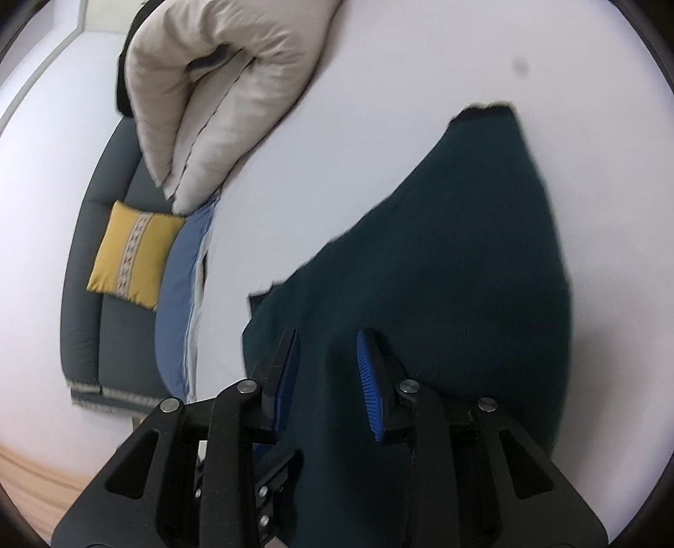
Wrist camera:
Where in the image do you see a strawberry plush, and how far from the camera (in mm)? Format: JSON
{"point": null, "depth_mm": null}
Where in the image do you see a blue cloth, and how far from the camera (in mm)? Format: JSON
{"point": [182, 302], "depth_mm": 782}
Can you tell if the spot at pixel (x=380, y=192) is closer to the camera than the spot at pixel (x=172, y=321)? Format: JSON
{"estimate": true}
